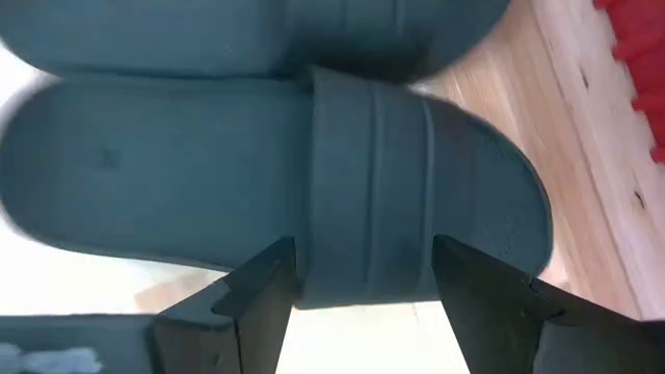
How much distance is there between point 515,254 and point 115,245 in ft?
0.58

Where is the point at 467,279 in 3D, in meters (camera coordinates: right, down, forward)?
(0.033, 0.023, 0.084)

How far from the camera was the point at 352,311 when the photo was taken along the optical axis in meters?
0.17

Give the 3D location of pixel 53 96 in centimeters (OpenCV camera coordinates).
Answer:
(-11.2, -3.7, 13.3)

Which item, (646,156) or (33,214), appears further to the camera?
(646,156)

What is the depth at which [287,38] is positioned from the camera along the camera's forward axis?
0.13 meters

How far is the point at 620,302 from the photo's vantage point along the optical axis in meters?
0.19

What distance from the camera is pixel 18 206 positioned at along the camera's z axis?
0.13 meters

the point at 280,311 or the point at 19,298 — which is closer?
the point at 280,311

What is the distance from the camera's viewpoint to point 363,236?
0.12 metres

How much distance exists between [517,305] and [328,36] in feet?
0.36

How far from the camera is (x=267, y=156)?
0.472 feet

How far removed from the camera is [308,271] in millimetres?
112

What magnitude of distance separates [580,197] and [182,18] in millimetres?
227

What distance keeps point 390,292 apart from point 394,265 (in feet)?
0.04

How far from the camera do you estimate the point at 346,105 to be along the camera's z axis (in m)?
0.12

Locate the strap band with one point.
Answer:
(363,259)

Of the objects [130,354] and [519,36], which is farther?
[519,36]
